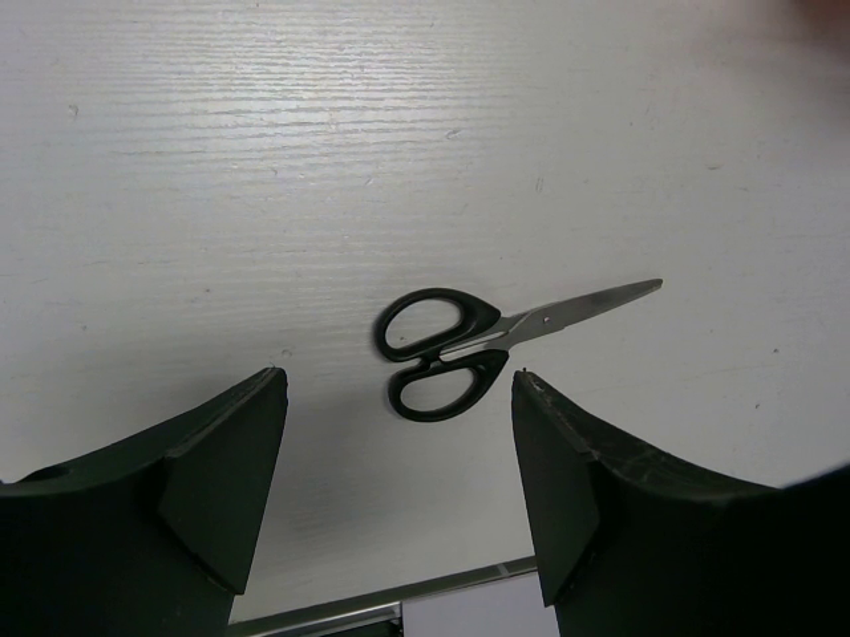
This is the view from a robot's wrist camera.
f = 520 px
Q1. How far forward must the end effector still travel before its fingertips draw even with the black-handled scissors @ x=482, y=328? In cm, please.
A1. 7.7 centimetres.

Q2. Is the gripper more to the left than the black-handled scissors @ x=482, y=328 is? Return a boolean.
A2. True

